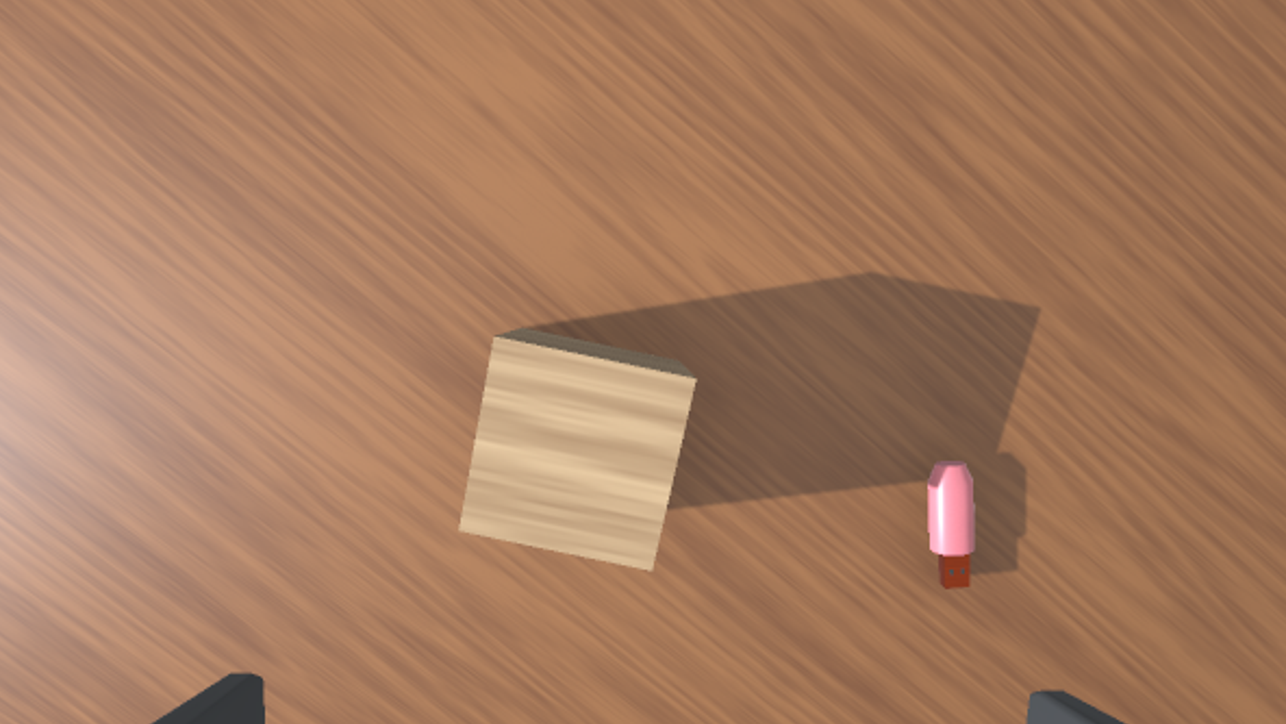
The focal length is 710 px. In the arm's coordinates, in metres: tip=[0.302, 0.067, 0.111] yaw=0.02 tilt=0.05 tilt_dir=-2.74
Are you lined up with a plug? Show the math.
Plug: pixel (952, 520)
Spot straight below the gripper: (635, 508)
Offset right in the picture ≈ 0.103 m
Offset up in the picture ≈ -0.013 m
Picture right, in the arm's axes = (cos(yaw), sin(yaw)) = (cos(0.02), sin(0.02)) = (1.000, 0.020)
Picture up, in the arm's axes = (-sin(yaw), cos(yaw)) = (-0.020, 1.000)
Move = offset right * picture right + offset up * picture up = 0.103 * (1.000, 0.020) + (-0.013) * (-0.020, 1.000) = (0.103, -0.011) m
Target = tip + move = (0.302, 0.067) + (0.103, -0.011) = (0.405, 0.056) m
Distance to move = sqrt(0.103^2 + (-0.011)^2) = 0.104 m
Lined up (within 0.02 m)? 0.104 >= 0.02, so no
